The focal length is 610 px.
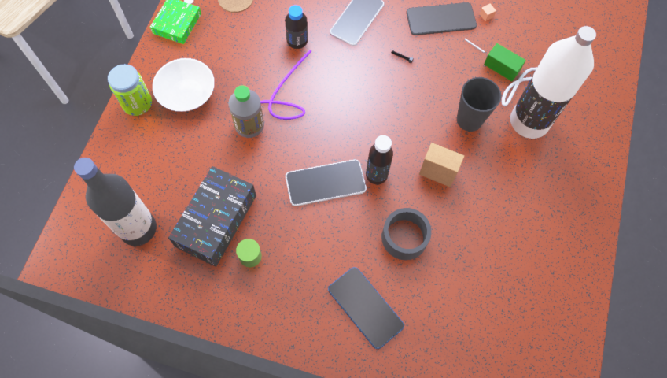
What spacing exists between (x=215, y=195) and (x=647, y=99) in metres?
2.00

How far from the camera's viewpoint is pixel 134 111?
51.31 inches

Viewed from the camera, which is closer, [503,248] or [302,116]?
[503,248]

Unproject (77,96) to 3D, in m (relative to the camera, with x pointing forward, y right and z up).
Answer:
(2.415, -1.016, 0.367)

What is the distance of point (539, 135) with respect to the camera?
1311 millimetres

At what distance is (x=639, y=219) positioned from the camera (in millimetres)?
2260

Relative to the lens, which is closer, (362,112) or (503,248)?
(503,248)

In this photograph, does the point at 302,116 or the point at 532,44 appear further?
the point at 532,44

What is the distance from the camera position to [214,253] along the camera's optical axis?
1.15 m

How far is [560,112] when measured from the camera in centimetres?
123.1

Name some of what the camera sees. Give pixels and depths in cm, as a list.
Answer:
- bottle (246, 112): 122.1 cm
- phone (366, 308): 116.7 cm
- box (175, 20): 139.3 cm

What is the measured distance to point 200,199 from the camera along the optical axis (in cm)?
118.8

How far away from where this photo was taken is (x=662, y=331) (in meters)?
2.10

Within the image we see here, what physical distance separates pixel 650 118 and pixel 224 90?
72.80 inches

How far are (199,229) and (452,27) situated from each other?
74.8 centimetres

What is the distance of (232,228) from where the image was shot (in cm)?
119.4

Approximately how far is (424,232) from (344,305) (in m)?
0.22

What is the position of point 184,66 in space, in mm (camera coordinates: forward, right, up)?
(1349, -330, 271)
